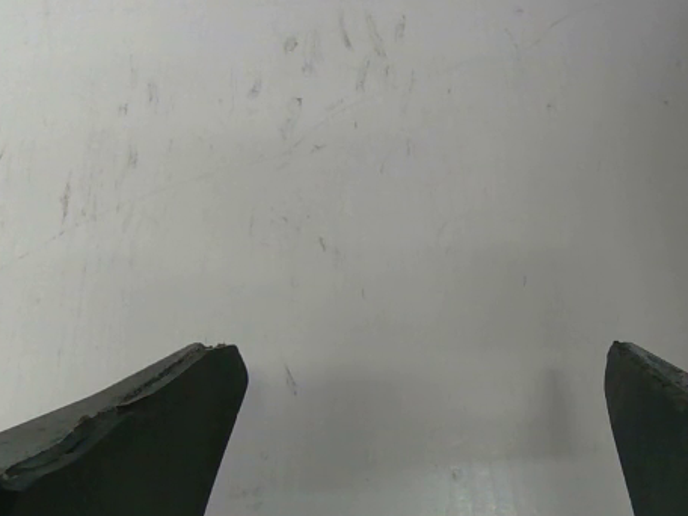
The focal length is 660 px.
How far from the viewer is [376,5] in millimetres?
226

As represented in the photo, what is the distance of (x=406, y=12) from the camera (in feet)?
0.732

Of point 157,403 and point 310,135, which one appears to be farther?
point 310,135

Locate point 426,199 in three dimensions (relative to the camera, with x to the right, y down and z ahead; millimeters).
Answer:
(25, -18, 198)

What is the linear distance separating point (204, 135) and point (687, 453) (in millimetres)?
168

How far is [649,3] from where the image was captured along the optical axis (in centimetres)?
21.4

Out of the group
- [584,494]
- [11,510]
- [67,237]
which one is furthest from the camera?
[67,237]

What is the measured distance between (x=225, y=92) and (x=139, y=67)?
31 millimetres

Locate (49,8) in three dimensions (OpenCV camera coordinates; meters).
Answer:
(-0.101, -0.086, 0.241)

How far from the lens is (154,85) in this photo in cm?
22.4

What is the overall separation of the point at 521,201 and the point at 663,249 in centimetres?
4.4

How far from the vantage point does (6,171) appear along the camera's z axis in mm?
219

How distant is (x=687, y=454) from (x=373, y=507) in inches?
3.67

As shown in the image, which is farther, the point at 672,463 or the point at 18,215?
the point at 18,215

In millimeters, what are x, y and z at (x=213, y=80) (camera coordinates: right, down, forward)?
(-42, -58, 222)

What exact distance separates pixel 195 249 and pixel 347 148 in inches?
2.19

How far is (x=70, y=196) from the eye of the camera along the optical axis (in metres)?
0.213

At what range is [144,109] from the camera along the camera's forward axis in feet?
0.726

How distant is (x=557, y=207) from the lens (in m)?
0.192

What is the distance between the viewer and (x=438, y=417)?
0.176 metres

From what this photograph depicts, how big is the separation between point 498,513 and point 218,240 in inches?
4.40

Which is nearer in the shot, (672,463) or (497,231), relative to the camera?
(672,463)

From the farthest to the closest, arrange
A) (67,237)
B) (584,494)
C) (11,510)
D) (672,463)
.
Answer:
(67,237) > (584,494) > (672,463) > (11,510)
